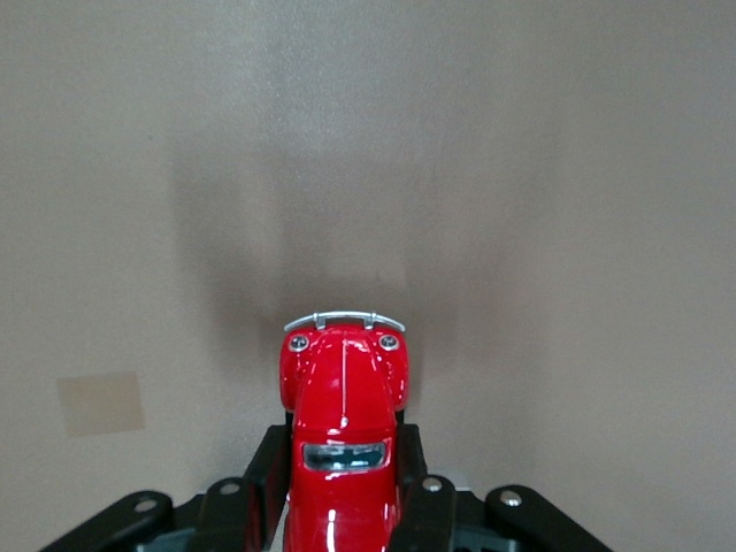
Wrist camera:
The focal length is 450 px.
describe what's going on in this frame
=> A black gripper holds a shiny red toy car at the bottom of the view, with the car's silver bumper pointing up the frame. Behind it is a plain greyish surface with soft shadows. A tan rectangular patch sits on the surface at the lower left.
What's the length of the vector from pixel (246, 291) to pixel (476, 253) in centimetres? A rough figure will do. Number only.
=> 9
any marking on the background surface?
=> A tan rectangular patch, lower left
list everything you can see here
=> A red toy car, black gripper fingers with metal screws, and a plain grey-beige surface with a tan rectangular patch.
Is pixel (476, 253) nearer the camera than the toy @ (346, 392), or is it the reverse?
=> toy @ (346, 392)
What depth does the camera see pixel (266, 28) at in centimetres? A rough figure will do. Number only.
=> 15
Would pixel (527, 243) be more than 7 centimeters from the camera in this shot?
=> yes
